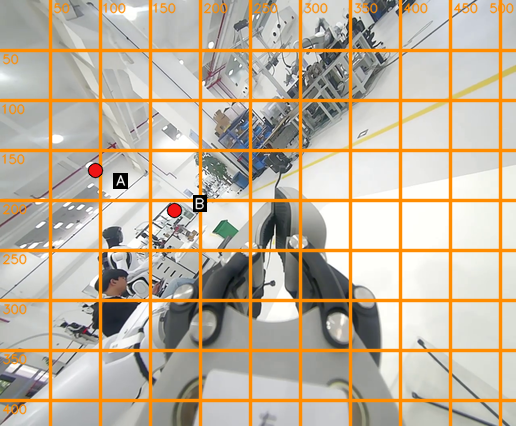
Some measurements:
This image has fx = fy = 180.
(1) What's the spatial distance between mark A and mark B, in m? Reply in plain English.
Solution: Taking depth into account, mark A and mark B are 2.70 metres apart.
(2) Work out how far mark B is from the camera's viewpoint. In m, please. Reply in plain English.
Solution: The distance between the camera and mark B comes out to 5.94 metres.
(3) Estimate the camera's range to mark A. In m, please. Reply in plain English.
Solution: Mark A is at a depth of 5.69 metres.
